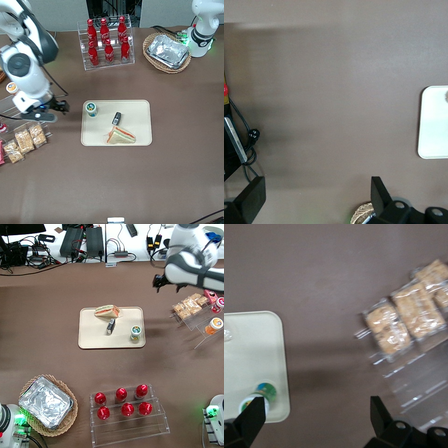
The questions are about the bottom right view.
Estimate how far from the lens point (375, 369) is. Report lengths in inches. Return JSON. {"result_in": 17.3}
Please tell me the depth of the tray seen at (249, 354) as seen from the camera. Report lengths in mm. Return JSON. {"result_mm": 413}
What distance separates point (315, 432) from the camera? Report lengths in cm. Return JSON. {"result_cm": 44.9}
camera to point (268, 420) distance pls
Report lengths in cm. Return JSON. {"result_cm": 43.3}
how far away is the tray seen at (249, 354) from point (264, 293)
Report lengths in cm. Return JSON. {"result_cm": 14.5}
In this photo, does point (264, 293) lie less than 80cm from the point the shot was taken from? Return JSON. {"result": true}
